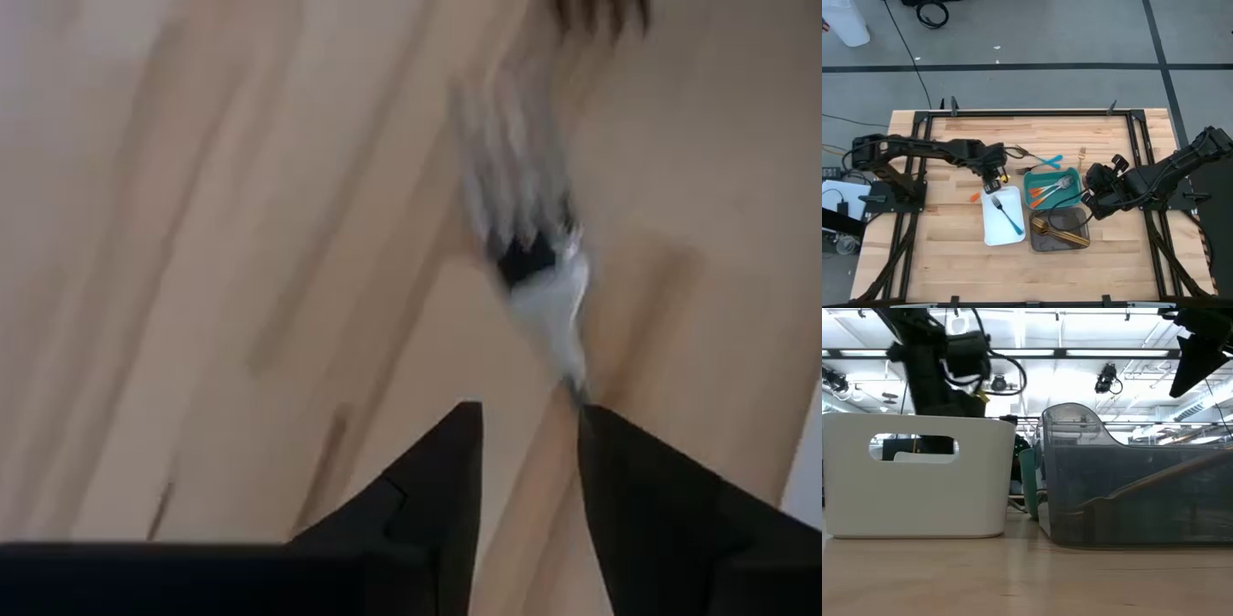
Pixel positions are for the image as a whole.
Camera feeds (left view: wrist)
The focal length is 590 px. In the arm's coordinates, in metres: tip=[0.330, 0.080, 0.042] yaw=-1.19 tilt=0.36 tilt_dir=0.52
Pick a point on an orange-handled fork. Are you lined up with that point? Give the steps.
Orange-handled fork: pixel (527, 256)
Going straight down, the gripper lands at: (533, 406)
Offset right in the picture ≈ -0.002 m
Offset up in the picture ≈ 0.041 m
Picture right, in the arm's axes = (cos(yaw), sin(yaw)) = (cos(-1.19), sin(-1.19)) = (0.372, -0.928)
Picture up, in the arm's axes = (-sin(yaw), cos(yaw)) = (0.928, 0.372)
Move = offset right × picture right + offset up × picture up = -0.002 × (0.372, -0.928) + 0.041 × (0.928, 0.372) = (0.037, 0.017) m
Goal = tip + move = (0.330, 0.080) + (0.037, 0.017) = (0.367, 0.097) m
Length of the move = √(0.037² + 0.017²) = 0.041 m
Lined up (within 0.02 m)? 0.041 ≥ 0.02, so no
